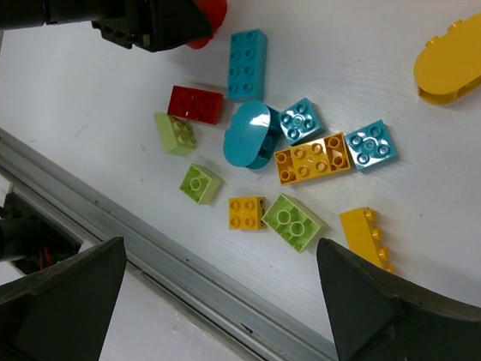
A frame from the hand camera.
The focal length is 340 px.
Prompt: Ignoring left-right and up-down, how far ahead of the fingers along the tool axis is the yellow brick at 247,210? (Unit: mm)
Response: 120 mm

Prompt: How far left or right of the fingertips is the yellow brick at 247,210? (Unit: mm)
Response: right: 18 mm

